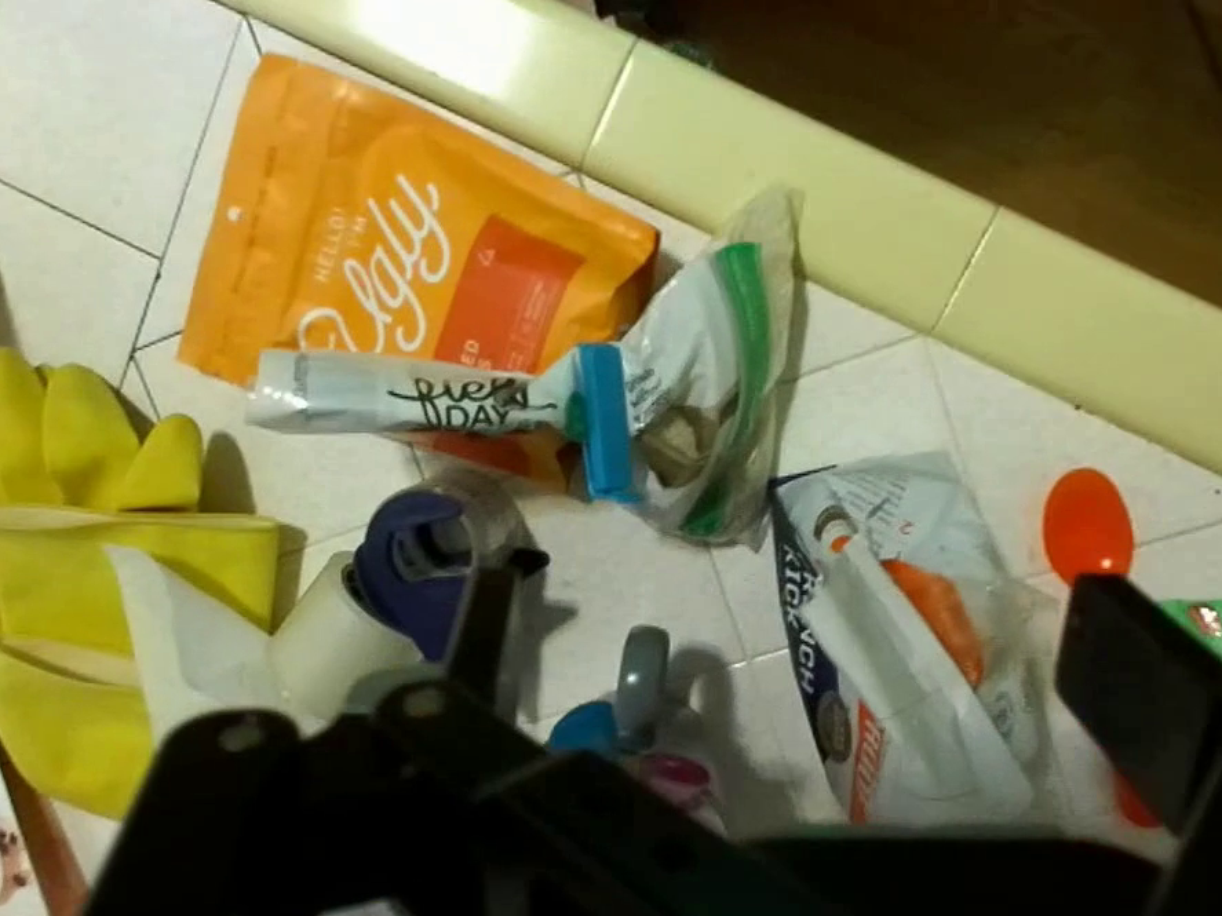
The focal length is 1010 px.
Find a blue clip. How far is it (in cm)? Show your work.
Position in the image: (606, 422)
Edge pixels: (592, 343), (614, 501)
Span in pixels = sqrt((614 - 592)^2 + (501 - 343)^2) = 160 px
Physical span: about 5.7 cm
Distance = focal length * physical span / span in pixels = 1010 * 5.7 / 160 = 36.0 cm
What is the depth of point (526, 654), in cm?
45.7
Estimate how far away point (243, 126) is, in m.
0.412
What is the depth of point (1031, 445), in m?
0.406
